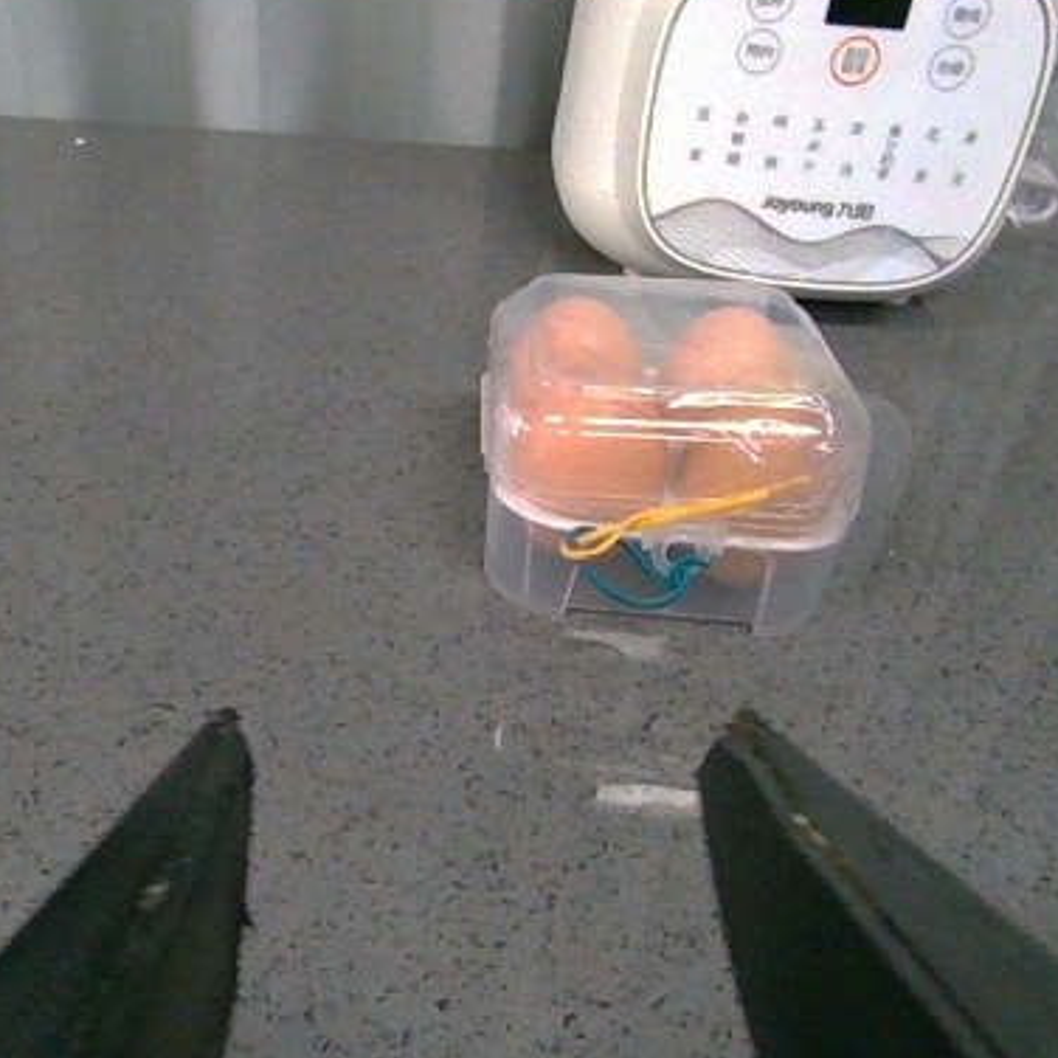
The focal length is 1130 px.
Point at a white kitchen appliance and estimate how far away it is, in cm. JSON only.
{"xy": [825, 18], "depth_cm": 43.2}
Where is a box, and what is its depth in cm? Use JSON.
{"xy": [673, 426], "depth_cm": 29.4}
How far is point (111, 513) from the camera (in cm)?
34.9
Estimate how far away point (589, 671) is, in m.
0.30
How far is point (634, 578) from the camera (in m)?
0.31
